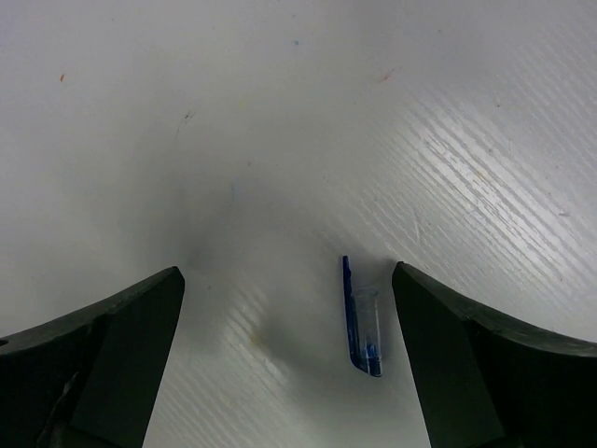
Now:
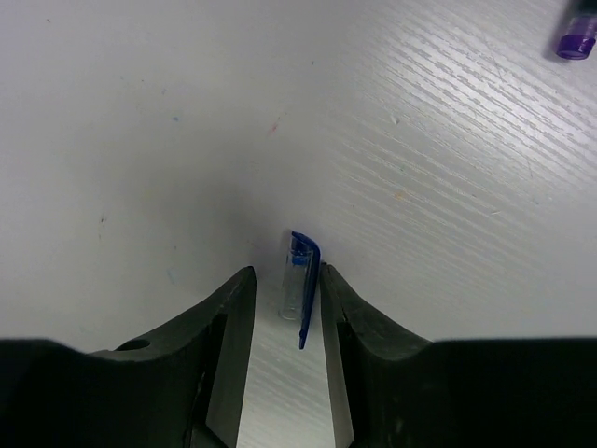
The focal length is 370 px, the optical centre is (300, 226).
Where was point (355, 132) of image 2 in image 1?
[459, 103]
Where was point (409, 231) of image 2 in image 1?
[481, 211]
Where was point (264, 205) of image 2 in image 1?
[351, 147]
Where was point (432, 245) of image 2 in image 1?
[498, 231]
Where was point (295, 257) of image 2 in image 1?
moved
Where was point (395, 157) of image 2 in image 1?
[488, 137]
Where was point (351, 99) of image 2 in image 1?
[463, 72]
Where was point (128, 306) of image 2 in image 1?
[177, 211]
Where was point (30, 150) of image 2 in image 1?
[145, 31]
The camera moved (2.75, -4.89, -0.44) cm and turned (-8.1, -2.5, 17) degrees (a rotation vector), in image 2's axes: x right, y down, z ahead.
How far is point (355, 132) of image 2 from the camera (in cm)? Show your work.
Same point in image 1: (459, 103)
Lens distortion: small
With the camera's turn undone = (459, 103) rotated by (8.1, 2.5, -17) degrees = (435, -9)
Shift in y = -9 - 132 = -141 px
Pixels from centre = -9 - 226 = -235 px
Depth = (focal length * move down - pixels from centre * move ahead) / shift = (370 * (-4.89) - (-235) * (-0.44)) / (-141) = (-1809.3 - 103.4) / (-141) = -1912.7 / (-141) = 13.6 cm
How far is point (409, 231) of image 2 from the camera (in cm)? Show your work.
Same point in image 1: (481, 211)
Lens distortion: small
With the camera's turn undone = (481, 211) rotated by (8.1, 2.5, -17) degrees = (485, 100)
Shift in y = 100 - 231 = -131 px
Pixels from centre = 100 - 226 = -126 px
Depth = (focal length * move down - pixels from centre * move ahead) / shift = (370 * (-4.89) - (-126) * (-0.44)) / (-131) = (-1809.3 - 55.44) / (-131) = -1864.74 / (-131) = 14.2 cm
